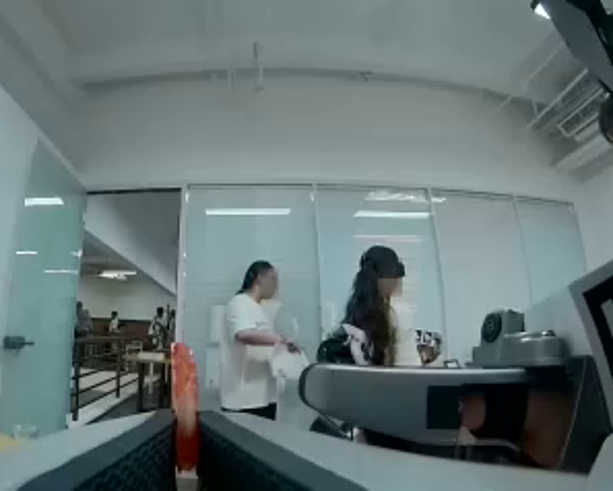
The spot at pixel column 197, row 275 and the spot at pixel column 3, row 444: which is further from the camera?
spot at pixel column 197, row 275
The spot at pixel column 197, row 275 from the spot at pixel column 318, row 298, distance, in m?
0.97
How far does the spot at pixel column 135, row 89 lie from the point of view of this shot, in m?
2.57
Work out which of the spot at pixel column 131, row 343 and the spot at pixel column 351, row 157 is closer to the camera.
spot at pixel column 351, row 157
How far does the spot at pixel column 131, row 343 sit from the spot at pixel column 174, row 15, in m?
4.04
